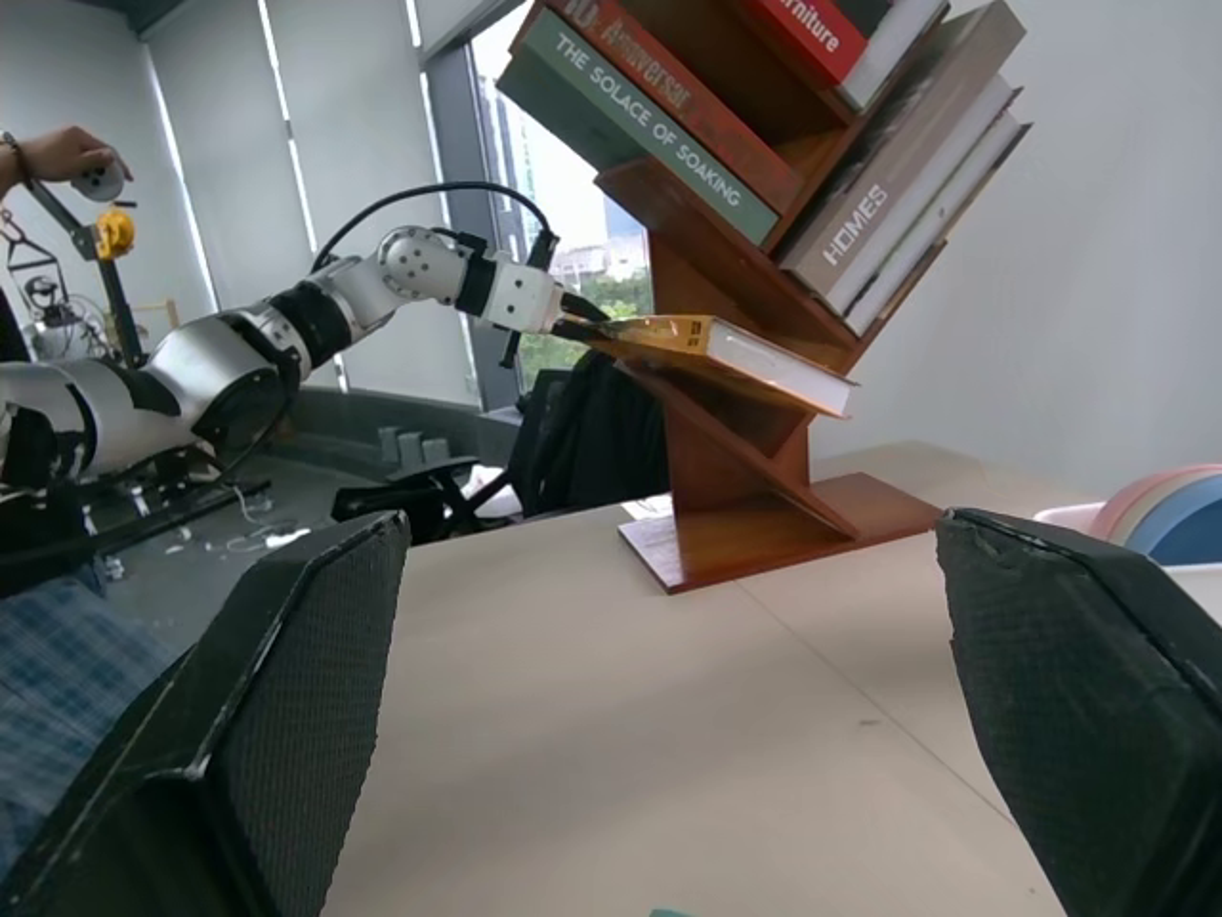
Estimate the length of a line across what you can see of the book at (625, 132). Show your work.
Actual span ~ 20.3 cm
Endpoints: (516, 43), (760, 242)
Apparent span = sqrt((760 - 516)**2 + (242 - 43)**2) = 315 px
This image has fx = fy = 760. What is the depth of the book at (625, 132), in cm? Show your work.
Distance = focal length * actual span / apparent span = 760 * 20.3 / 315 = 49.0 cm
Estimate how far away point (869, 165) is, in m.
0.51
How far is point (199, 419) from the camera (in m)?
0.45
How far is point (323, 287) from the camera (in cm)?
51.9
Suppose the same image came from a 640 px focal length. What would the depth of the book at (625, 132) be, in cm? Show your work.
Distance = focal length * actual span / apparent span = 640 * 20.3 / 315 = 41.2 cm
